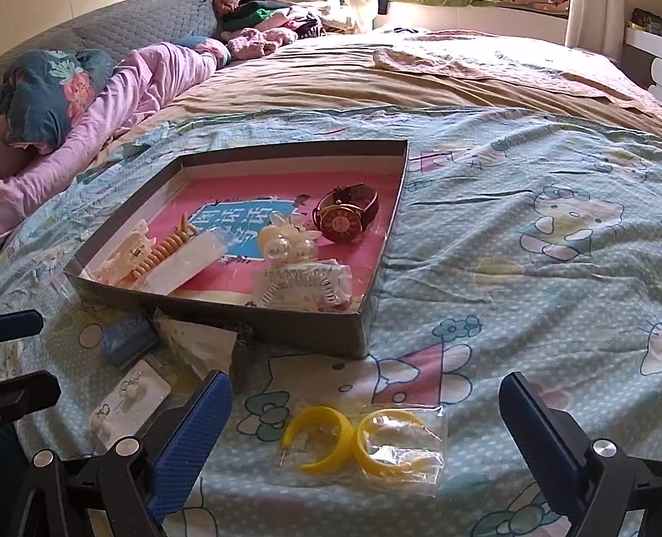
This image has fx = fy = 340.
### In this picture, how far from the camera is the surface at (613, 410)? Use mm.
125 millimetres

### How far away from the viewer does the surface at (330, 278) sit? Use mm.
215 millimetres

### depth from camera for the surface at (456, 228)
Use mm.
261 millimetres

